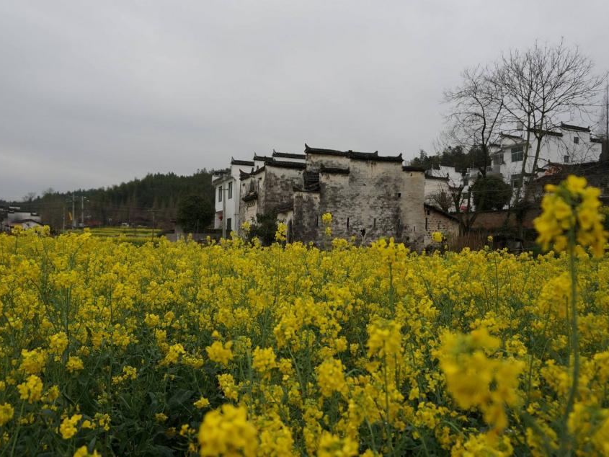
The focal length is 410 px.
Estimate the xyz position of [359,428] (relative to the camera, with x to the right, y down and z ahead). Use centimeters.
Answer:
(34, 125, 257)

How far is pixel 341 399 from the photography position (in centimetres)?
265

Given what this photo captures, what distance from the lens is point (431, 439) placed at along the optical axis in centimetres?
247

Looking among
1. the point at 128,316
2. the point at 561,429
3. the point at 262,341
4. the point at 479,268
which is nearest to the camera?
the point at 561,429

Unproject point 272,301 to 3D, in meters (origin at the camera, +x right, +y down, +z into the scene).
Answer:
(-0.32, 0.73, 4.10)

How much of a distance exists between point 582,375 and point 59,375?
3.19 meters

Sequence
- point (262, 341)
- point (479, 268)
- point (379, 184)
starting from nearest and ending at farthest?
point (262, 341) < point (479, 268) < point (379, 184)

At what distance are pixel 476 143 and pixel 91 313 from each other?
25.8 meters

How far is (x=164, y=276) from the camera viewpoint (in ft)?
18.9

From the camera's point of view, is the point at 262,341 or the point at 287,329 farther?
the point at 262,341

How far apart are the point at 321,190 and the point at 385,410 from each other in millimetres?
24768

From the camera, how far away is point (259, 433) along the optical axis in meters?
2.08

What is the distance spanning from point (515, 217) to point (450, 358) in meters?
30.1

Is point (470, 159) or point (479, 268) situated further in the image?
point (470, 159)

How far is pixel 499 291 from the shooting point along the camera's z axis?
5240 millimetres

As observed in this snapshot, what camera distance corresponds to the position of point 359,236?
2743cm

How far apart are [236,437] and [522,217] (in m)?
26.1

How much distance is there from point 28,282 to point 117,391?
6.90 ft

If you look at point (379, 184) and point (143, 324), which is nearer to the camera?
point (143, 324)

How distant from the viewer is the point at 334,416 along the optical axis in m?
2.28

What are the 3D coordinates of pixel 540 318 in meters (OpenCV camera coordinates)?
(2.12, 0.81, 3.77)

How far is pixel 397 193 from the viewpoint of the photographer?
28288 millimetres

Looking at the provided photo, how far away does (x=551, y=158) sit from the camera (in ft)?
154
